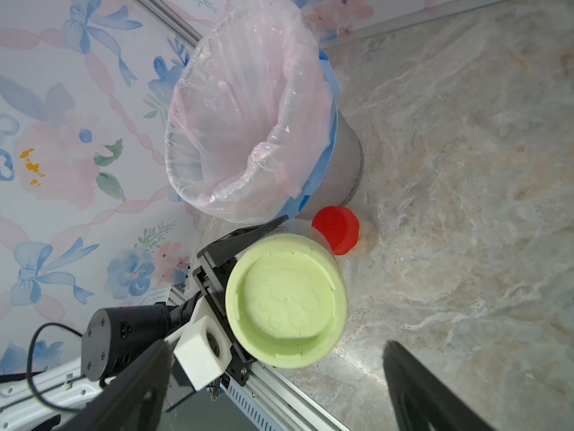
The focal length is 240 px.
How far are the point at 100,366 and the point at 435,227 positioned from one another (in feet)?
1.528

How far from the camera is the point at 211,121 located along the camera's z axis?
0.448m

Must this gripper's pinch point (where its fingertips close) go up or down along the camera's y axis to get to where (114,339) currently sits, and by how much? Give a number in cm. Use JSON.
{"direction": "down", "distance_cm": 5.2}

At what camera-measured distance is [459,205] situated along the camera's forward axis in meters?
0.389

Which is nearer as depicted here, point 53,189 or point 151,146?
point 53,189

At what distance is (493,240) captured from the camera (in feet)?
1.179

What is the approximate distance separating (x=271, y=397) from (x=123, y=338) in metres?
0.423

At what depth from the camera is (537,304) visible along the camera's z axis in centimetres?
32.4

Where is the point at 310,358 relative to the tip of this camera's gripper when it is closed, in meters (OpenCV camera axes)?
(0.017, 0.032, 0.054)

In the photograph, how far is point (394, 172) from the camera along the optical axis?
455 millimetres

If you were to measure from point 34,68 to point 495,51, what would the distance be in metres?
0.882

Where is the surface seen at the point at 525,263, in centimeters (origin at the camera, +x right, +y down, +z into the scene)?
(32.3, 6.1, 33.7)

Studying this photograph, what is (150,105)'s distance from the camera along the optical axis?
2.255 feet

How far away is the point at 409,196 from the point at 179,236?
69.3 cm

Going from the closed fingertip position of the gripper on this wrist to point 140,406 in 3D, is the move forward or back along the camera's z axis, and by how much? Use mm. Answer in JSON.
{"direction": "back", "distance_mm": 19}

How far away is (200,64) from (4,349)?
2.344 feet

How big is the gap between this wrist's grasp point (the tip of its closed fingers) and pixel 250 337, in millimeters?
66

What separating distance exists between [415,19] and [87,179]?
0.811 metres

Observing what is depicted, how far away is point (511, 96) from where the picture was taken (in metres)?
0.375

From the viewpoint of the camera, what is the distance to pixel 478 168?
15.10 inches

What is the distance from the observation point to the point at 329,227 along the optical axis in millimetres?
371

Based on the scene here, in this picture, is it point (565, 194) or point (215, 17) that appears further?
point (215, 17)

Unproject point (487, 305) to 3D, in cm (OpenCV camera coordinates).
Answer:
(28.4, 11.9, 35.2)

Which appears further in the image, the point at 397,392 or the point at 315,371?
the point at 315,371

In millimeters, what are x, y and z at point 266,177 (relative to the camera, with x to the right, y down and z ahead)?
(-24, -40, 274)

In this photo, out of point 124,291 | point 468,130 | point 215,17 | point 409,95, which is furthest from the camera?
point 124,291

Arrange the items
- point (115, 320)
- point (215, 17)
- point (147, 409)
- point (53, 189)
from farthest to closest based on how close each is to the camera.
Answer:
point (215, 17), point (53, 189), point (115, 320), point (147, 409)
